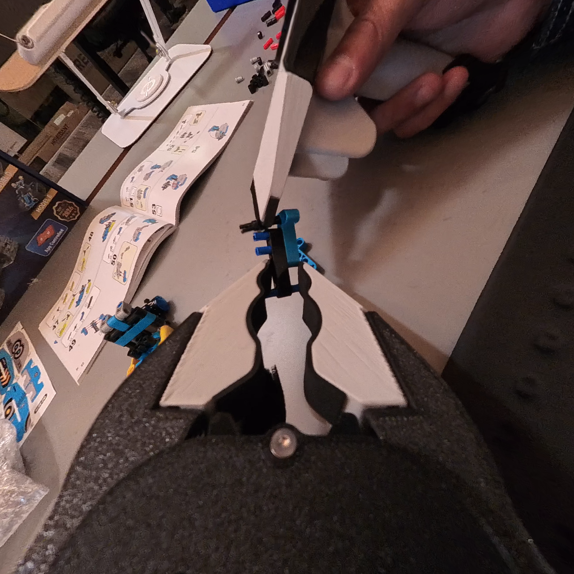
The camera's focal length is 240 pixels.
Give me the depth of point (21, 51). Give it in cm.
26.9 cm

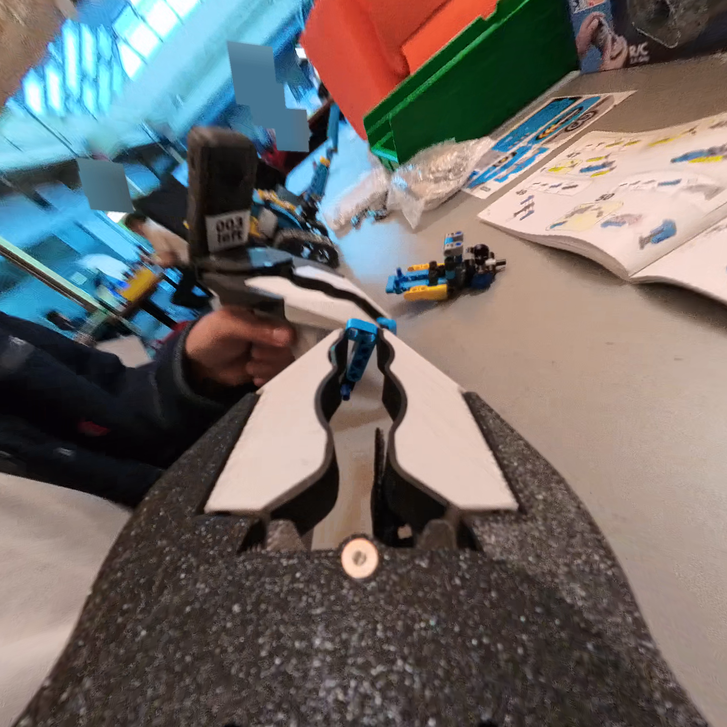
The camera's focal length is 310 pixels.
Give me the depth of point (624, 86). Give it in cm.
32.4 cm

